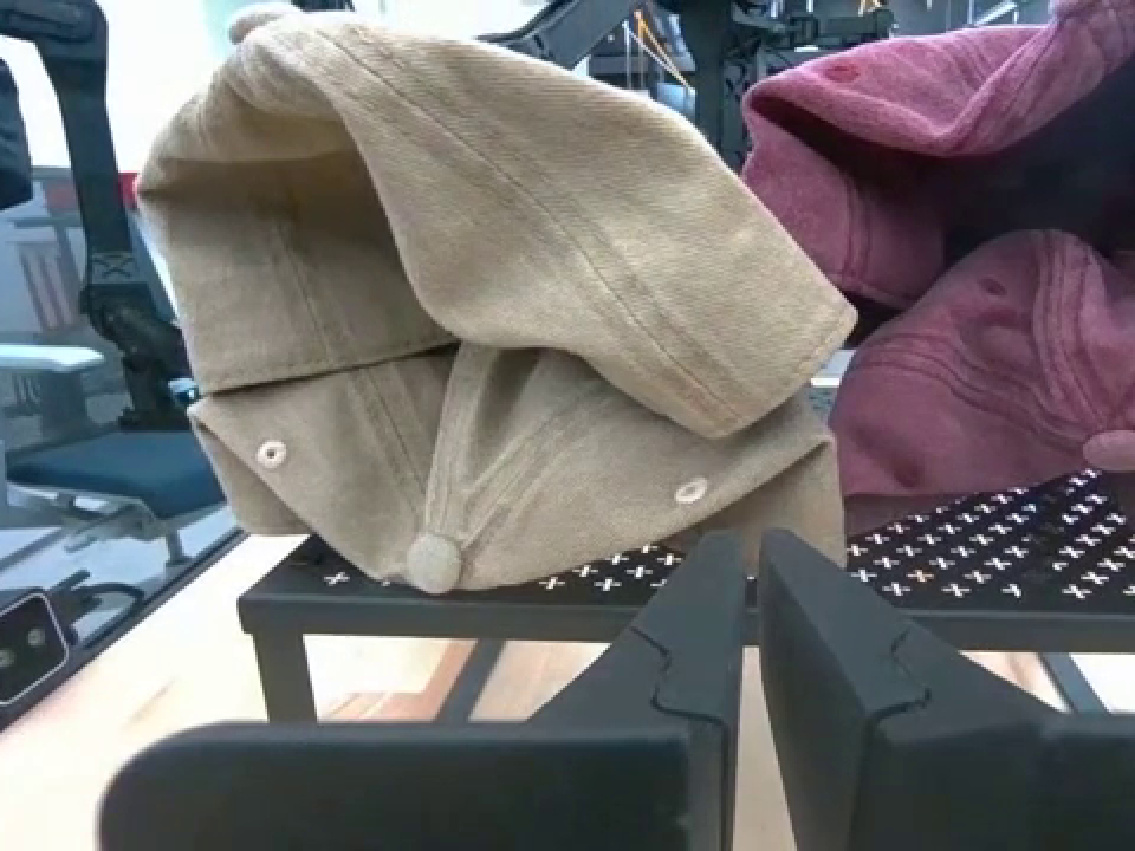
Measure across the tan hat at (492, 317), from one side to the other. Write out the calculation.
True size ≈ 14.4 cm
Edge pixels: (479, 587), (506, 53)
Size in the image = √((506 − 479)² + (587 − 53)²) = 535 px
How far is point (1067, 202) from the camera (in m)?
0.272
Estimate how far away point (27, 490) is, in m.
1.373
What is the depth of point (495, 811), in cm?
3.5
